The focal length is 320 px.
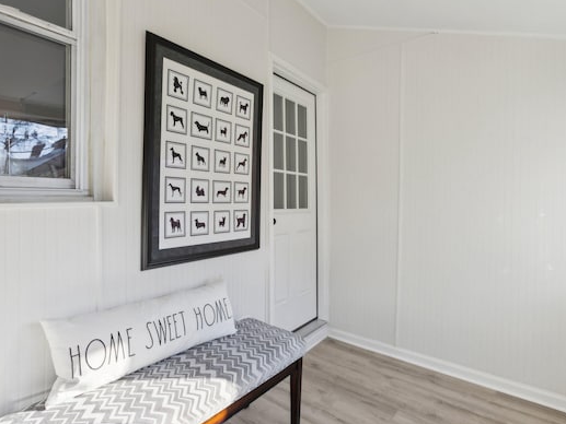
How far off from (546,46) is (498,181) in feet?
2.85

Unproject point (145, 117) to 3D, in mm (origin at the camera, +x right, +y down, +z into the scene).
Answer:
(-670, -459, 1505)

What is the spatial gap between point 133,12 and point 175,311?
1413 millimetres

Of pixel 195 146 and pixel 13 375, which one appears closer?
pixel 13 375

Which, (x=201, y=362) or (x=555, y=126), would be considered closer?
(x=201, y=362)

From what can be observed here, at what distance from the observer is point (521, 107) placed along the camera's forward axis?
2214 millimetres

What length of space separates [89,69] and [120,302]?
106 centimetres

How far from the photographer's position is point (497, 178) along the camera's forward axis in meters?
2.30

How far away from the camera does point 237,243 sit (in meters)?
2.04

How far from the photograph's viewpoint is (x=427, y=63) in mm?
2514

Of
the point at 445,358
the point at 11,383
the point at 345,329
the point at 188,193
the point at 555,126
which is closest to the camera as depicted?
the point at 11,383

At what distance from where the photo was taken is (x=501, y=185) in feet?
7.49

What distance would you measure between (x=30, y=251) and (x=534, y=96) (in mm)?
2890

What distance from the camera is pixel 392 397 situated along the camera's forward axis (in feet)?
7.02

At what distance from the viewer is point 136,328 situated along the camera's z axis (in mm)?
1314

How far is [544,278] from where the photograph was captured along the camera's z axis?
2183 millimetres

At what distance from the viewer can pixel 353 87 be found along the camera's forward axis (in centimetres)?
286

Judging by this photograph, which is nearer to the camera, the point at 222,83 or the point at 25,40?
the point at 25,40

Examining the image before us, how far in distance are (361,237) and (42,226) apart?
2.32m

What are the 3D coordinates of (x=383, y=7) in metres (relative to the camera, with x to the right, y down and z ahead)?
(0.70, -1.45, 2.31)

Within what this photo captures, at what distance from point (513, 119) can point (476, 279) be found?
3.62 feet

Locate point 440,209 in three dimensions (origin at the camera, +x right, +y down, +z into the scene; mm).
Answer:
(1160, -23, 2496)

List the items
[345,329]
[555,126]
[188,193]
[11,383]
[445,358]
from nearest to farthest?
[11,383], [188,193], [555,126], [445,358], [345,329]
